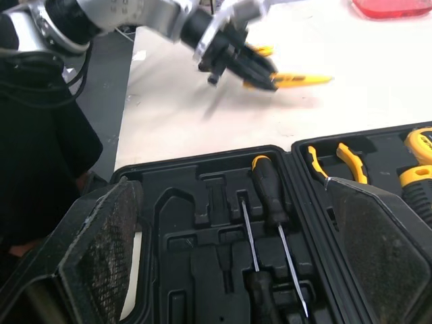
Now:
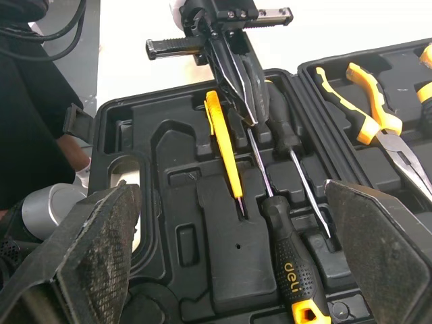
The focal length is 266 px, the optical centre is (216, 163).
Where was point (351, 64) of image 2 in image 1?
[340, 144]
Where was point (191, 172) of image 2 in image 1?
[188, 238]
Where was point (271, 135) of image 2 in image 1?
[263, 209]
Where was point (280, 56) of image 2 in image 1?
[279, 129]
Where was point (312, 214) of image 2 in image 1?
[293, 290]
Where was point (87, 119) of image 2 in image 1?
[102, 183]
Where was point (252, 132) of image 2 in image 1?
[245, 205]
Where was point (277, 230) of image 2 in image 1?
[258, 305]
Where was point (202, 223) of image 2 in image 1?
[192, 290]
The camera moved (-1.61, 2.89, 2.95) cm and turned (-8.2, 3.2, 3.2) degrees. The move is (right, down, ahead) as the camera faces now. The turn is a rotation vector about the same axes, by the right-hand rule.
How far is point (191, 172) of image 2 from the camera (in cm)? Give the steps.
Same point in image 1: (188, 238)
Lens distortion: small
Corrected for the turn = (188, 238) rotated by (8.2, -3.2, -3.2) degrees = (177, 200)
Parallax in y = 200 − 172 = 28 px
Pixels from centre = 200 − 163 = 37 px
Depth = (focal length × move down − pixels from centre × move ahead) / parallax = (266 × 2.89 − 37 × 2.95) / 28 = (768.74 − 109.15) / 28 = 659.59 / 28 = 23.6 cm
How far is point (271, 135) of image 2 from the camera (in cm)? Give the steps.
Same point in image 1: (263, 209)
Lens distortion: small
Corrected for the turn = (263, 209) rotated by (8.2, -3.2, -3.2) degrees = (249, 168)
Parallax in y = 168 − 135 = 33 px
Pixels from centre = 168 − 163 = 5 px
Depth = (focal length × move down − pixels from centre × move ahead) / parallax = (266 × 2.89 − 5 × 2.95) / 33 = (768.74 − 14.75) / 33 = 753.99 / 33 = 22.8 cm
